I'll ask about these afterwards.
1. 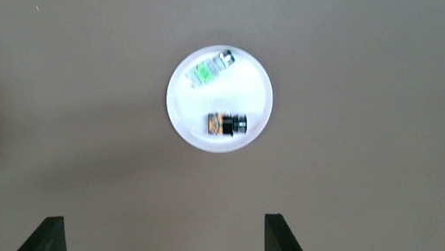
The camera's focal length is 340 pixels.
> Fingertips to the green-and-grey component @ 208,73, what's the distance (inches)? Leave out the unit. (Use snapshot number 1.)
16.6
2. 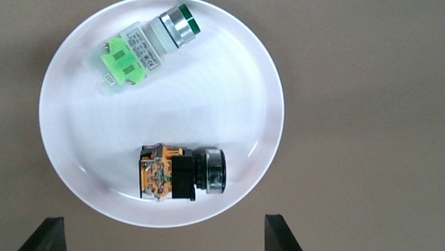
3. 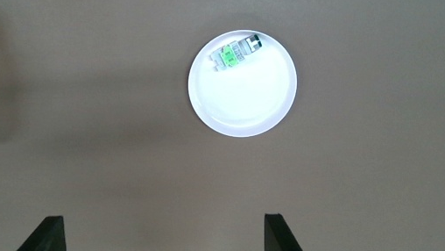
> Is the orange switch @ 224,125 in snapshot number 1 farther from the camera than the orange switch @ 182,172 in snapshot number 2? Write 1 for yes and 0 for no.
1
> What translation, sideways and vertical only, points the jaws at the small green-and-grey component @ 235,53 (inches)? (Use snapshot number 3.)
right: 3.7, up: 3.4
